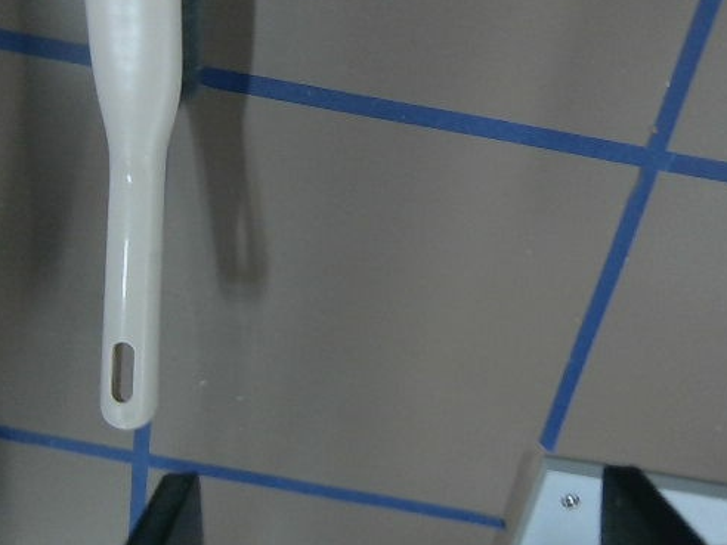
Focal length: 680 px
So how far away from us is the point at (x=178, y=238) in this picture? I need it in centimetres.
36.3 centimetres

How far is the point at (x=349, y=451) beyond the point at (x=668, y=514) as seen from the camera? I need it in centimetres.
29.6 centimetres

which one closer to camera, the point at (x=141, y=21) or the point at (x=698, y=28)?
the point at (x=141, y=21)

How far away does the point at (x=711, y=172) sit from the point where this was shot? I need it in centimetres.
33.7 centimetres

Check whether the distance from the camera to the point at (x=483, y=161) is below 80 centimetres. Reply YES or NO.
YES

